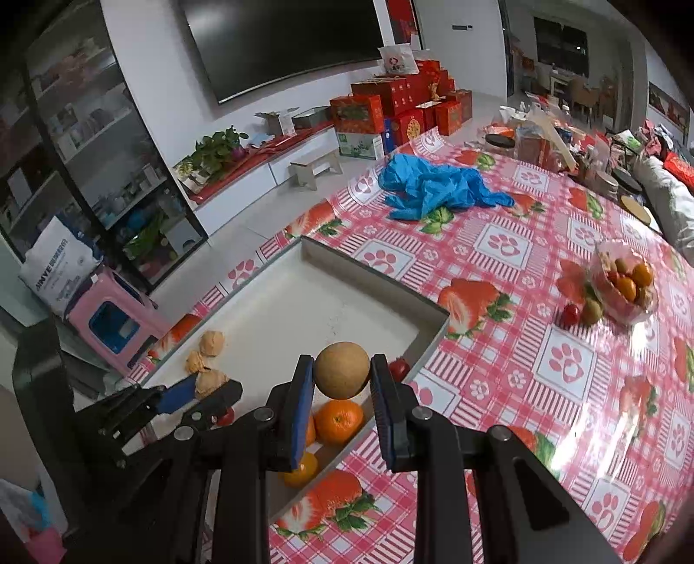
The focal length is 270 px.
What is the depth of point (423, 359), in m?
0.213
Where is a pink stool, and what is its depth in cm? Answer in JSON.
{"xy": [119, 322], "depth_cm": 92.8}
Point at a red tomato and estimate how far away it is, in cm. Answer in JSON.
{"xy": [398, 367], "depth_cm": 21.8}
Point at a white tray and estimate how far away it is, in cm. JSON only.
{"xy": [309, 298], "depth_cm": 30.9}
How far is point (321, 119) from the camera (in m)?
1.631
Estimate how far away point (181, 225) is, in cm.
126.5
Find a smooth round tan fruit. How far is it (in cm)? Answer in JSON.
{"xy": [341, 368], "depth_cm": 10.7}
